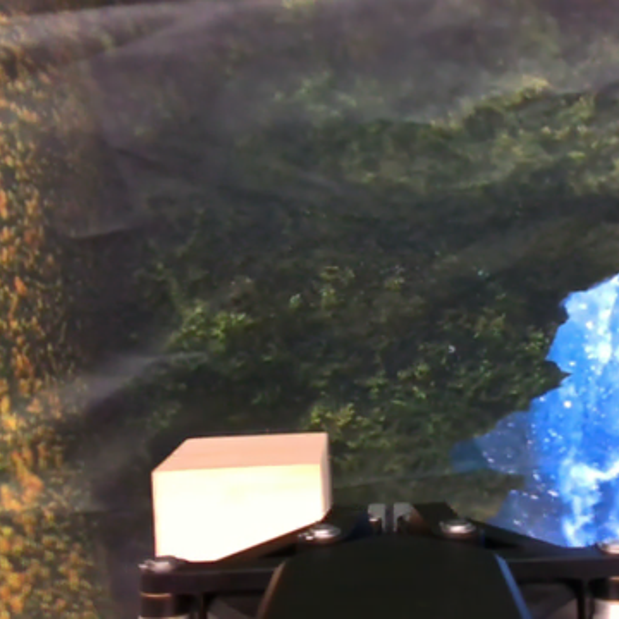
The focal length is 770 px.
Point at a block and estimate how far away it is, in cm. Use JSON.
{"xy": [239, 492], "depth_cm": 28.1}
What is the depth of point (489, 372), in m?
0.34
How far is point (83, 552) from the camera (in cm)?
33.6
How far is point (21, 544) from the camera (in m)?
0.33
